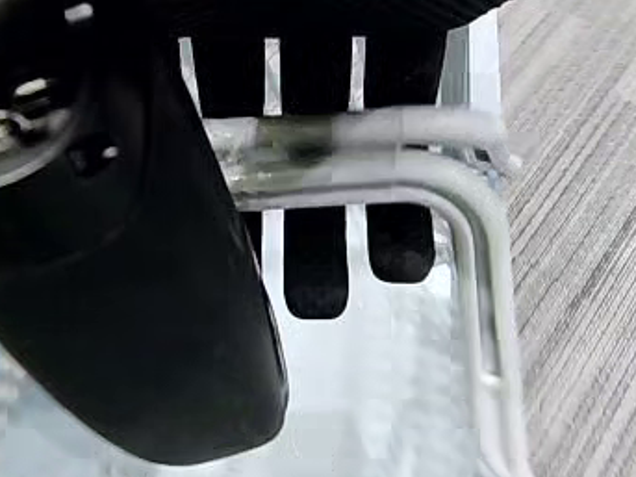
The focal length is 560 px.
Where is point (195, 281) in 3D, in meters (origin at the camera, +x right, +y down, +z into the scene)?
(-0.015, 0.005, 0.066)

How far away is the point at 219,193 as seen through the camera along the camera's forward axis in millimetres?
69

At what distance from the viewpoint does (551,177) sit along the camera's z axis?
29.28 inches

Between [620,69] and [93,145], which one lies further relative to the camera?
[620,69]

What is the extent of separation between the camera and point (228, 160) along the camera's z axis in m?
0.10

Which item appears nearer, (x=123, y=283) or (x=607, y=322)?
(x=123, y=283)

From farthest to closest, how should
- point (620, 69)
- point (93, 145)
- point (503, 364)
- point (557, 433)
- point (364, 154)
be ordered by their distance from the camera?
point (620, 69) → point (557, 433) → point (503, 364) → point (364, 154) → point (93, 145)

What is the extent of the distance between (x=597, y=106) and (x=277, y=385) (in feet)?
2.70

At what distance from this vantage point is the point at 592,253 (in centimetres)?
70.0

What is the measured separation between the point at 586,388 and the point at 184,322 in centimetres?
65.9

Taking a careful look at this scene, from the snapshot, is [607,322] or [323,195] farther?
[607,322]

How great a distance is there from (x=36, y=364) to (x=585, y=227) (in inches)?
29.13

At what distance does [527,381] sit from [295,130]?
60.9cm

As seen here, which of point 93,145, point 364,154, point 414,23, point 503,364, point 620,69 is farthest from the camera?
point 620,69

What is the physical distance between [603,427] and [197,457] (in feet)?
2.08

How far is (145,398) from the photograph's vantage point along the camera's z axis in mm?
74

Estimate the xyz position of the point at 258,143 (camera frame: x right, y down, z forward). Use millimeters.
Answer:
(-10, -16, 96)

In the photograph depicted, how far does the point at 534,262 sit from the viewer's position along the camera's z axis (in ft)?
2.28

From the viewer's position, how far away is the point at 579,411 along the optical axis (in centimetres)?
62.5

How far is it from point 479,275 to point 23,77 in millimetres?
88

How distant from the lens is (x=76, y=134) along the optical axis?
50 millimetres

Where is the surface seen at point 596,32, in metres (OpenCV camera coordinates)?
(0.408, -0.305, 0.852)

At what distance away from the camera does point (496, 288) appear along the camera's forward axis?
4.43 inches
